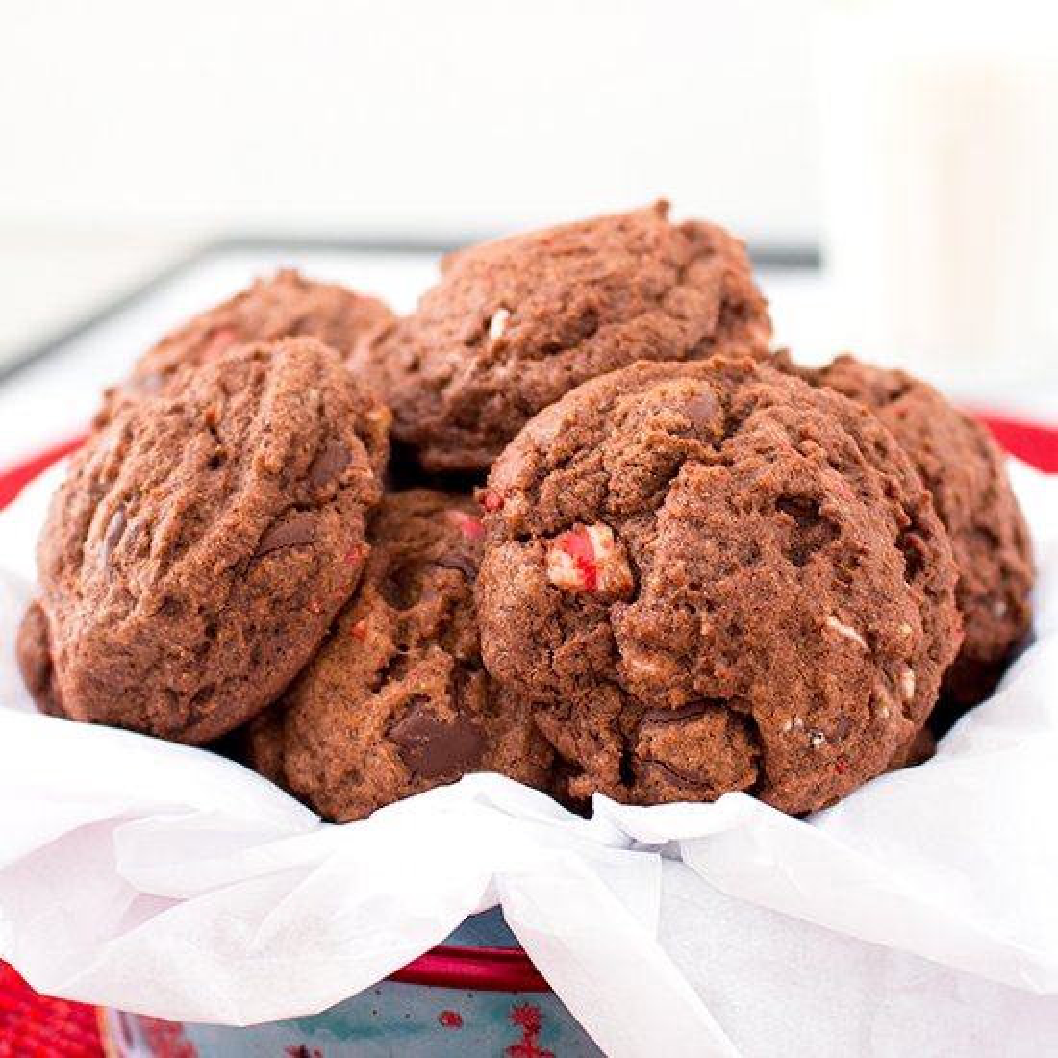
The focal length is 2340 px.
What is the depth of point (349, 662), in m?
0.323
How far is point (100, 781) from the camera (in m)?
0.312
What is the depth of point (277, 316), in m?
0.396
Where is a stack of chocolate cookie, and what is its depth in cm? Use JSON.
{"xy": [574, 551], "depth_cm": 30.9}
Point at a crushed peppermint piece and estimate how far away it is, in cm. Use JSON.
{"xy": [589, 562], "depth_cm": 30.7}
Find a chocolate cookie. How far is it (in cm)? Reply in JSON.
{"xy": [716, 585], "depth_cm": 29.9}
